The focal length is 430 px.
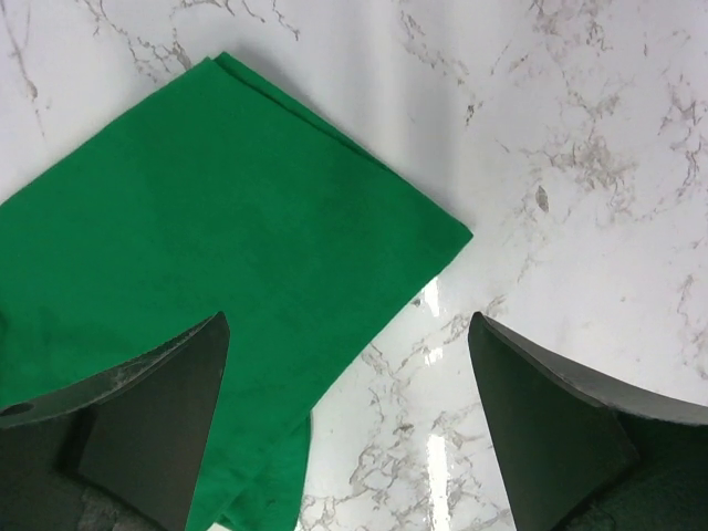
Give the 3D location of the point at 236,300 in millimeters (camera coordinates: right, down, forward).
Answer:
(-62, 18, 230)

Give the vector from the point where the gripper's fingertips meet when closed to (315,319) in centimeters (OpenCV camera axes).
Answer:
(-1.7, 0.7, 8.3)

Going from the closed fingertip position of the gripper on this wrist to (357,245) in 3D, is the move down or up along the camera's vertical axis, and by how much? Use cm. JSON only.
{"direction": "up", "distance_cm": 3.2}

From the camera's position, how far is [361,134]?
203 millimetres

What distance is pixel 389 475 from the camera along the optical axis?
26.7 centimetres

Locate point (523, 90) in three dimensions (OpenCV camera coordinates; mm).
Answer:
(78, -80, 194)

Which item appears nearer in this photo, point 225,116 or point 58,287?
point 225,116

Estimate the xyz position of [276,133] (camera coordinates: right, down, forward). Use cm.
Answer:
(-3.6, -6.2, 20.2)

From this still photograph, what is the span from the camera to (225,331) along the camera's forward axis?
0.495 feet

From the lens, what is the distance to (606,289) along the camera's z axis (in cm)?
22.4

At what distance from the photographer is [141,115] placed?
0.20 meters

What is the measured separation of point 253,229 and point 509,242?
5.07 inches

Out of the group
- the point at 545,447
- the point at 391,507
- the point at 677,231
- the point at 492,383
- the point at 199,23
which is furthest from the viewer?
the point at 391,507

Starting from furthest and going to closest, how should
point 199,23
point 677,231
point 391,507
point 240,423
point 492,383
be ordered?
point 391,507, point 240,423, point 677,231, point 199,23, point 492,383

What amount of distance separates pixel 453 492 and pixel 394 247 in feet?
0.54

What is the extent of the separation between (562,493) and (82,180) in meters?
0.23

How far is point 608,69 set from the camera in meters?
0.19

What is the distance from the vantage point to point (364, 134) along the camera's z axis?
0.665ft

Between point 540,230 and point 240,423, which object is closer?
point 540,230

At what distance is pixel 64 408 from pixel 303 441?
201 millimetres

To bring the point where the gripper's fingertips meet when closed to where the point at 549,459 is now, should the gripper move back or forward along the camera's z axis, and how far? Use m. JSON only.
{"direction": "back", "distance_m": 0.059}

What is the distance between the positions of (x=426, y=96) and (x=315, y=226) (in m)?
0.08

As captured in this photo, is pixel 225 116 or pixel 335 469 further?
pixel 335 469

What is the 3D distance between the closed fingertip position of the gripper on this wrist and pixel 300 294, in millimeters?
83

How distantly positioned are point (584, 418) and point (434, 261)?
147 millimetres

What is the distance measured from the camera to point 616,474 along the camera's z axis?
0.07 metres

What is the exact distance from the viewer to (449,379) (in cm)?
24.3
